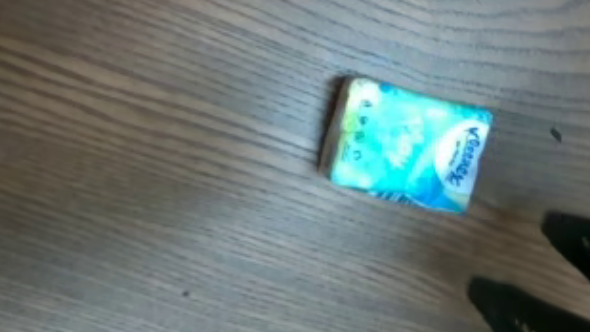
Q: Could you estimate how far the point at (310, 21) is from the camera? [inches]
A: 12.3 inches
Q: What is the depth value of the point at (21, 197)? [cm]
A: 30.4 centimeters
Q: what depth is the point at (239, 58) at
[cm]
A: 31.0 centimeters
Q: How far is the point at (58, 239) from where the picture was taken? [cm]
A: 30.9 centimeters
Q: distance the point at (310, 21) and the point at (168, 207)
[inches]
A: 4.6 inches
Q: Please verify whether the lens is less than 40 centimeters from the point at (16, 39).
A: yes
